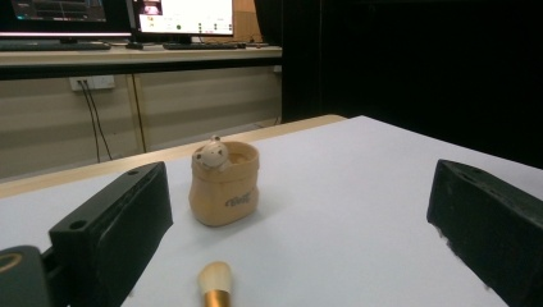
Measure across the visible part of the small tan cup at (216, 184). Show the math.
Physical size ≈ 7.1 cm
Edge pixels: (192, 184), (255, 184)
Size in pixels = 255 - 192 = 63 px
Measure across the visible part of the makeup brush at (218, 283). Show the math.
Physical size ≈ 2.7 cm
Edge pixels: (199, 283), (231, 283)
Size in pixels = 231 - 199 = 32 px
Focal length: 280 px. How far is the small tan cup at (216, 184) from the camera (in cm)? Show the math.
Distance = focal length · physical size / size in pixels = 280 · 7.1 / 63 = 31.6 cm
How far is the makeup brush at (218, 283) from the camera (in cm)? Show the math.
Distance = focal length · physical size / size in pixels = 280 · 2.7 / 32 = 23.6 cm
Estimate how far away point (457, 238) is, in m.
0.08
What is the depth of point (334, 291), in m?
0.25
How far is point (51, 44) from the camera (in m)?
1.42
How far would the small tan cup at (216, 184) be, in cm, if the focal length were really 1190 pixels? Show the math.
Distance = focal length · physical size / size in pixels = 1190 · 7.1 / 63 = 134.1 cm
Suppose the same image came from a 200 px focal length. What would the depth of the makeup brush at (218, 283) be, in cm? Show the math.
Distance = focal length · physical size / size in pixels = 200 · 2.7 / 32 = 16.9 cm
